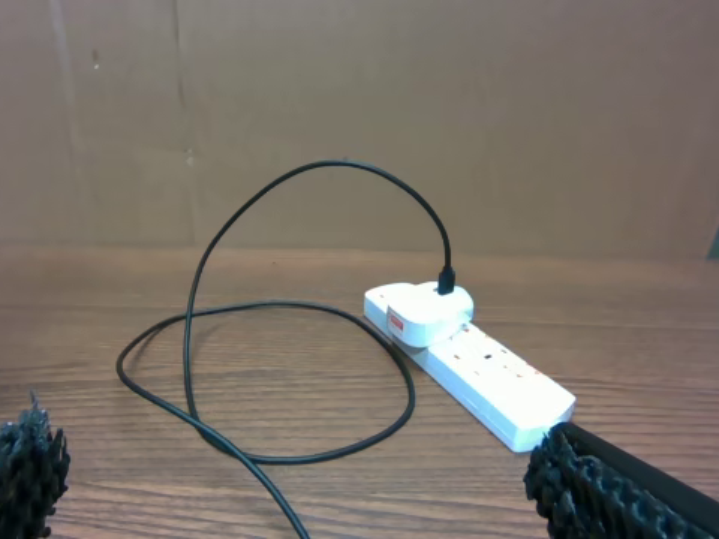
- how far left or right do the fingers have to go to be in line with the white adapter at (510, 396)
Use meters.
- 0.138 m to the right
- How far forward along the gripper's pointing direction does the white adapter at (510, 396) sit relative to the gripper's fingertips? Use meters.
- 0.200 m
